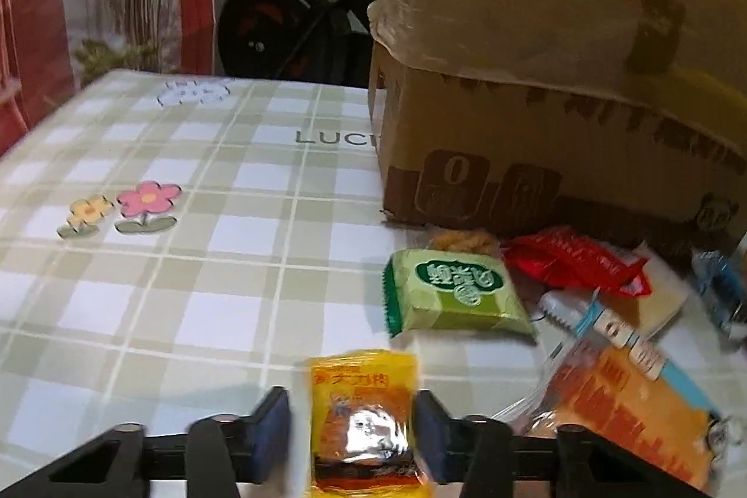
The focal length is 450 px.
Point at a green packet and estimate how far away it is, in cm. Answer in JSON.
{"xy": [453, 298], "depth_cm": 19.9}
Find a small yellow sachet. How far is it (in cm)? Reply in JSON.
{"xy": [364, 427], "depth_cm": 14.7}
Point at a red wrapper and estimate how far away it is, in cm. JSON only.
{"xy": [571, 262], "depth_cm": 21.8}
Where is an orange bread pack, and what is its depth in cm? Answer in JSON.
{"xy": [624, 416], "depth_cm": 14.5}
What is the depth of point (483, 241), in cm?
24.2
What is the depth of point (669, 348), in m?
0.215
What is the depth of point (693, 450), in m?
0.134
